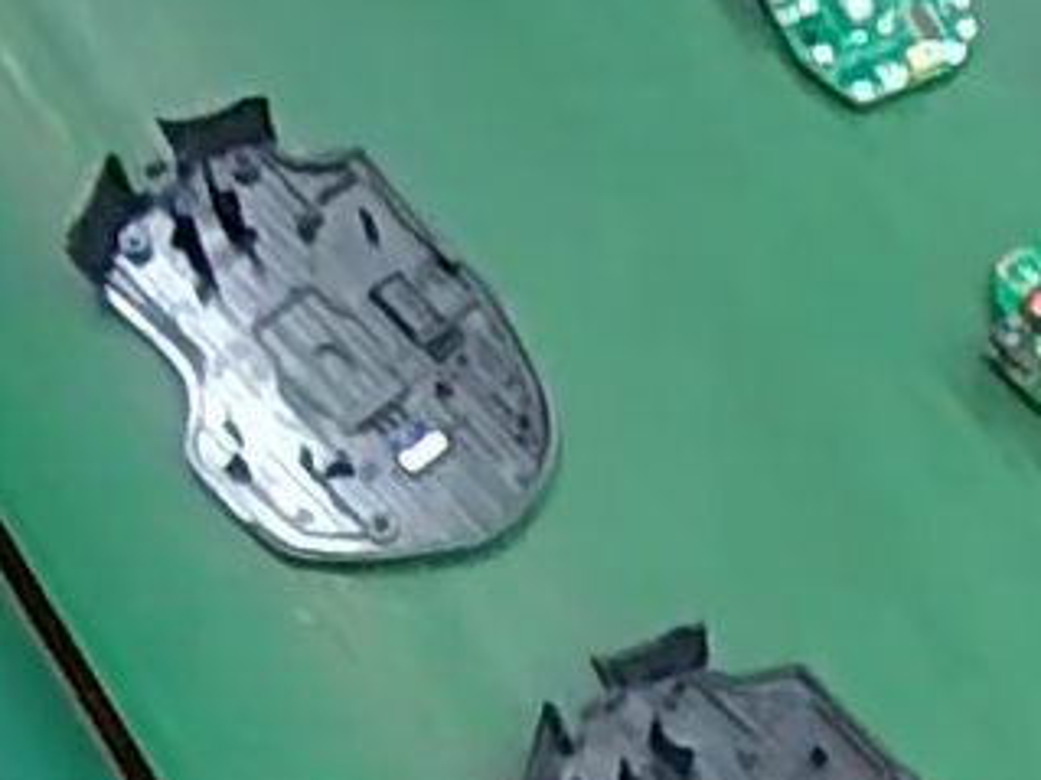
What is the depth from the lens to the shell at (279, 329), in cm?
44.6
